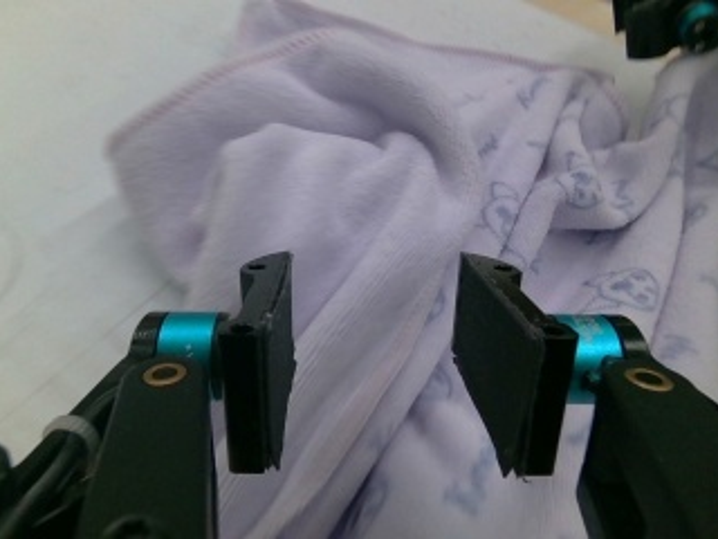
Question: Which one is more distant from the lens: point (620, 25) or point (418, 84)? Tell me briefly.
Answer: Point (620, 25) is the farther one.

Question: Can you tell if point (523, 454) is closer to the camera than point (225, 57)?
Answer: yes

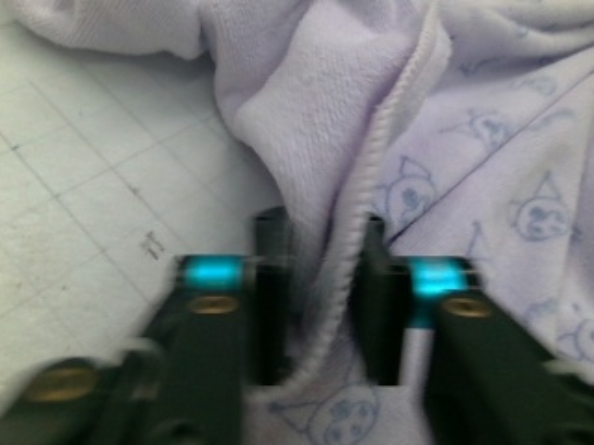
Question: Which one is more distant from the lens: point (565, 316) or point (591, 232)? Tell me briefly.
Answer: Point (591, 232) is the farther one.

